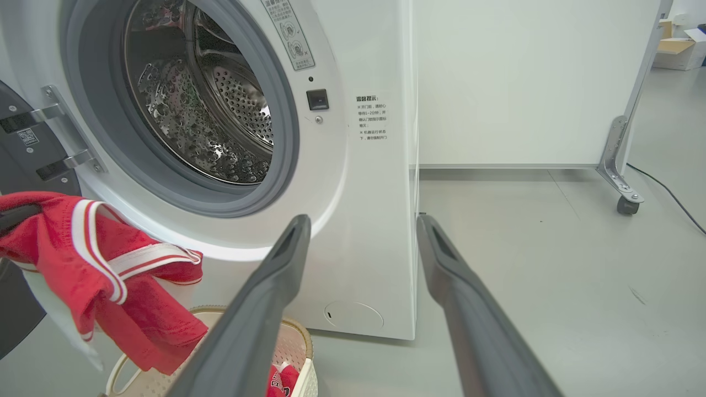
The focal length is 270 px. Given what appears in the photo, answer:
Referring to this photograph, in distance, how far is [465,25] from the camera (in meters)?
0.626

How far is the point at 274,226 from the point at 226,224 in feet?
0.260

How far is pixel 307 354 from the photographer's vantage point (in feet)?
1.148

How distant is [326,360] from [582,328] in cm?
45.8

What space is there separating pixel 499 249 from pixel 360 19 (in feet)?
2.015

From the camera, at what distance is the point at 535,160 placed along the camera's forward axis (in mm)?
796

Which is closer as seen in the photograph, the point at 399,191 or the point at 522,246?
the point at 399,191

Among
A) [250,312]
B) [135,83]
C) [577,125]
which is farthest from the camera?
[577,125]

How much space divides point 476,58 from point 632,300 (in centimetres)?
61.5

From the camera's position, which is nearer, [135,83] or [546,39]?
[135,83]

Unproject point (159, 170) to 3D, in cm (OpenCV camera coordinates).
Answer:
(-28.5, -4.1, 40.4)

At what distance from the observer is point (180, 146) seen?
484 mm

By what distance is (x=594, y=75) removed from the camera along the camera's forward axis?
621 millimetres

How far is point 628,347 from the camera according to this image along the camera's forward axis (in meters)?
0.425

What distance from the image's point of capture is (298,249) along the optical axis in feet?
0.277

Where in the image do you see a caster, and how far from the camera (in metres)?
[625, 204], 0.662 metres

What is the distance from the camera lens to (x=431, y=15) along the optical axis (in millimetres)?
629

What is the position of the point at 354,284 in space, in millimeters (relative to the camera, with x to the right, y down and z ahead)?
(8, 128, 399)

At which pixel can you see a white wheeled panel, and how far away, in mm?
(523, 82), 671 mm
